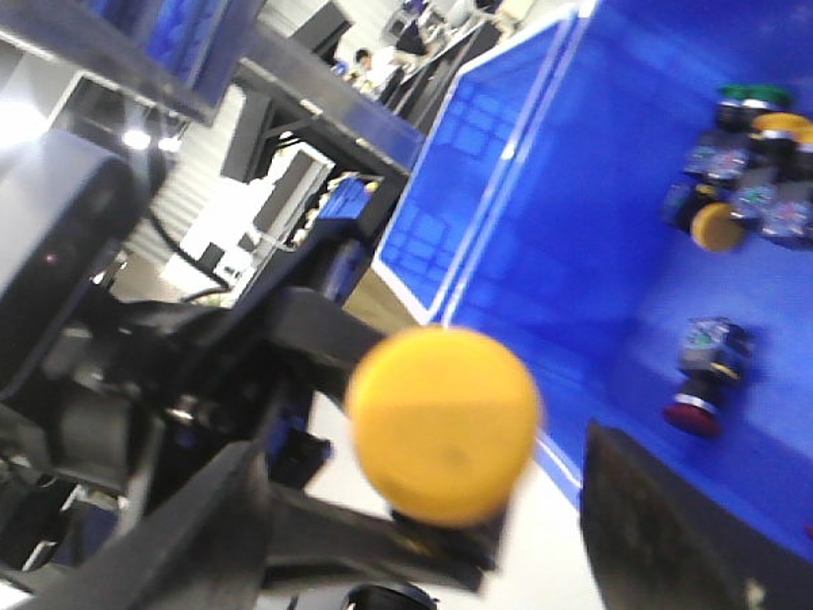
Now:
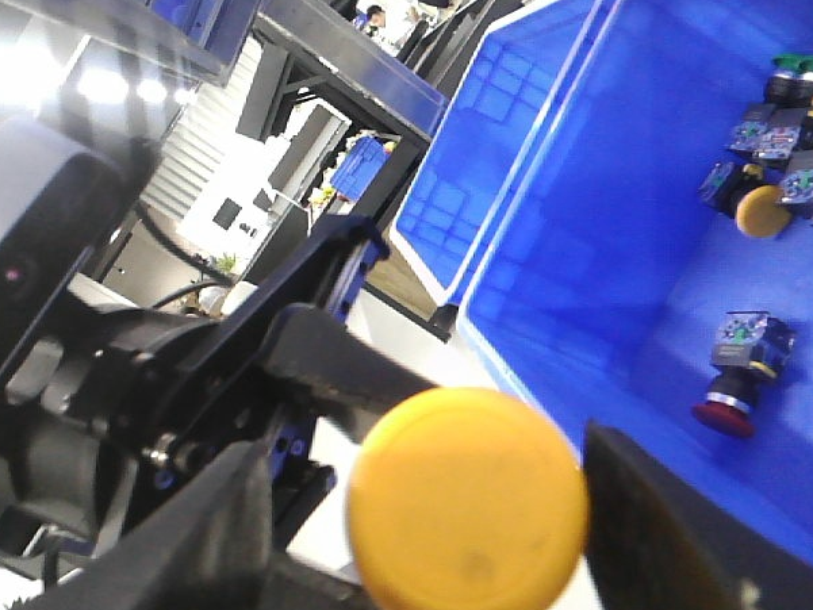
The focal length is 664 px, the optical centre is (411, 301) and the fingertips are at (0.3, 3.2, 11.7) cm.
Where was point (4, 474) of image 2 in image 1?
[40, 441]
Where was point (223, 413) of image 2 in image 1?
[236, 383]
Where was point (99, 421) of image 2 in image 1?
[131, 385]
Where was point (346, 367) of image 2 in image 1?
[342, 337]
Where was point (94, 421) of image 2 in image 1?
[126, 385]
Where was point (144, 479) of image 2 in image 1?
[169, 437]
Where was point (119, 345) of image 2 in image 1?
[144, 323]
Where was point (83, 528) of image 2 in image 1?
[114, 483]
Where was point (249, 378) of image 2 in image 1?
[256, 351]
